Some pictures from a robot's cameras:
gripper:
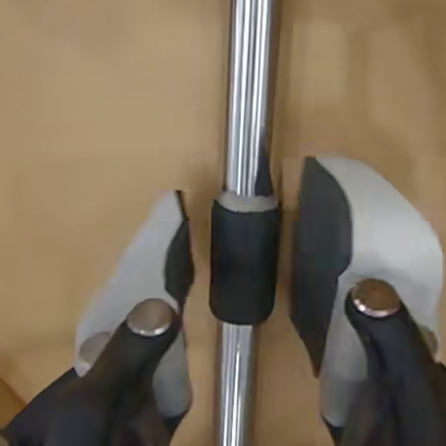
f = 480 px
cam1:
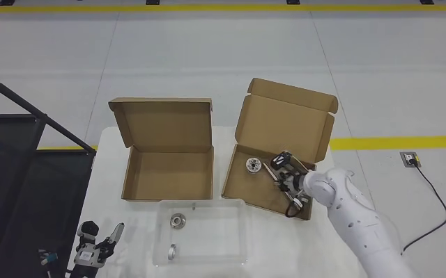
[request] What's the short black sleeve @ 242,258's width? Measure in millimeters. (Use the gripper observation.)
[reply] 18 mm.
